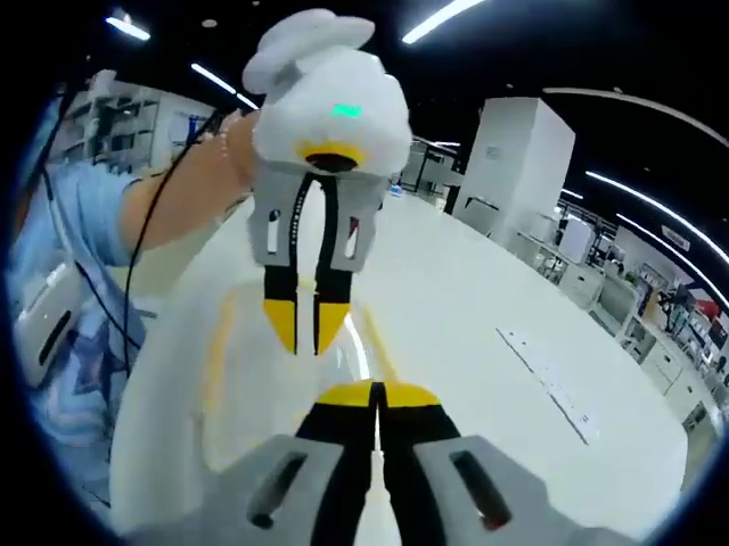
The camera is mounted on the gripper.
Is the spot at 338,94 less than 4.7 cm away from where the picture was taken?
Nope.
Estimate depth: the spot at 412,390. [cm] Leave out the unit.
9.7
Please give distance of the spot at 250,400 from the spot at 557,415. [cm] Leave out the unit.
41.0
